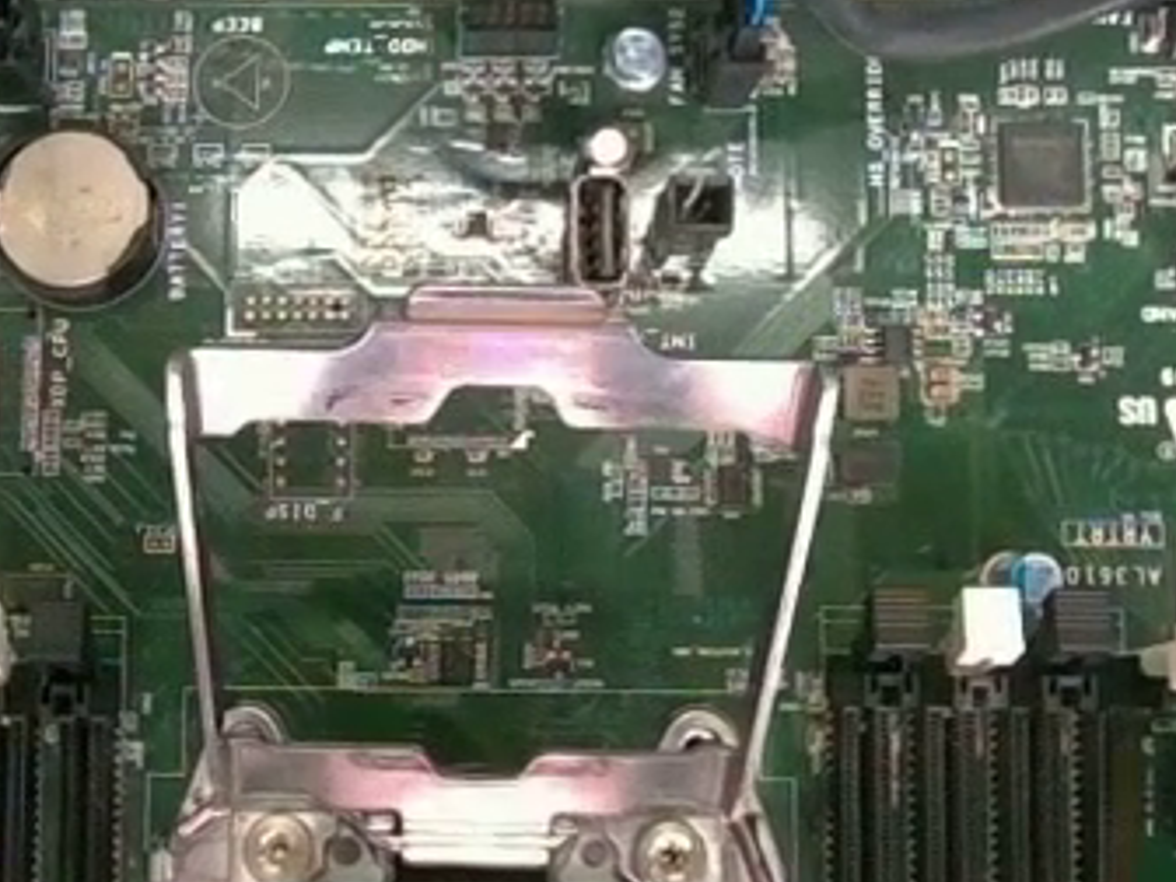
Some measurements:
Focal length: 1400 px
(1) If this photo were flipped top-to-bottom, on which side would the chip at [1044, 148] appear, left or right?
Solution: right
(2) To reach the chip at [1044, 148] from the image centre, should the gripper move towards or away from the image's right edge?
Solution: towards
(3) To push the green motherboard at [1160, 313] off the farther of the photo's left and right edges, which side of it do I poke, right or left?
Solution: right
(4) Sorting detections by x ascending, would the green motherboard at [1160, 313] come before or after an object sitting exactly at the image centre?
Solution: after
